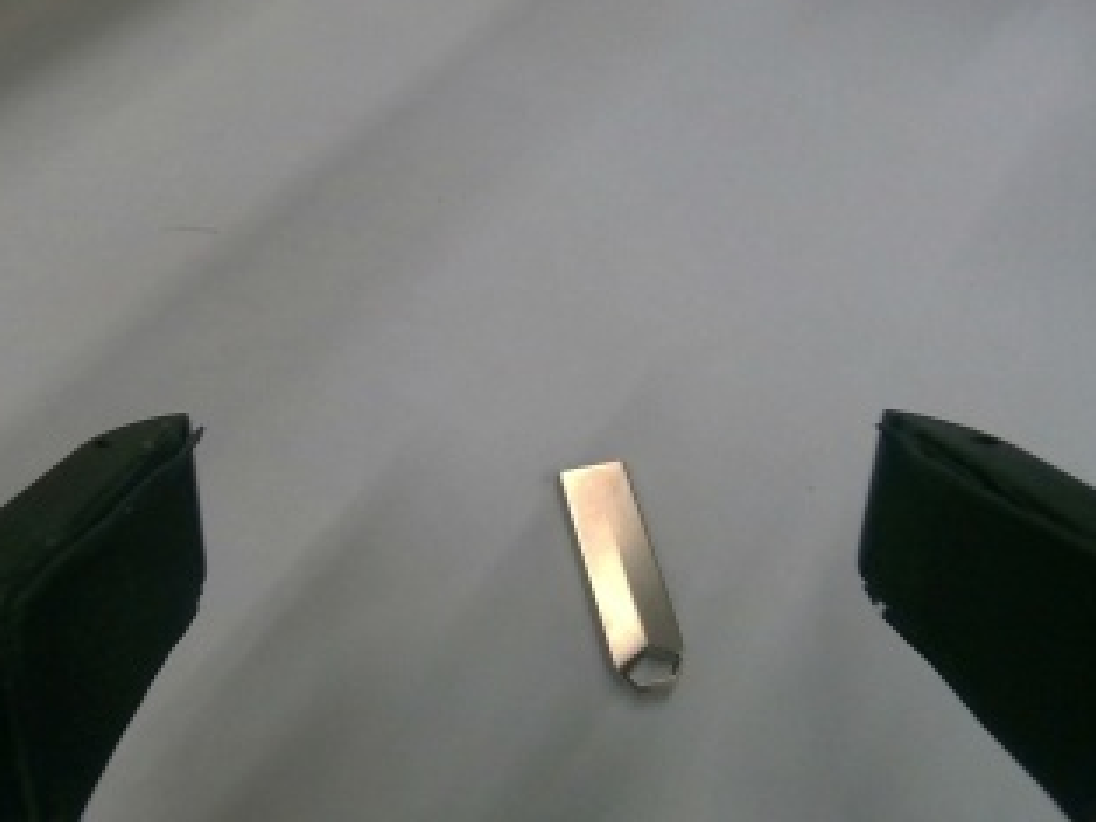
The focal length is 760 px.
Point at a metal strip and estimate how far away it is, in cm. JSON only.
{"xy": [618, 568], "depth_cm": 12.9}
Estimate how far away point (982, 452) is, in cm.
7.8
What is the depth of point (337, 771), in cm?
11.6
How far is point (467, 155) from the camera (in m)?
0.174
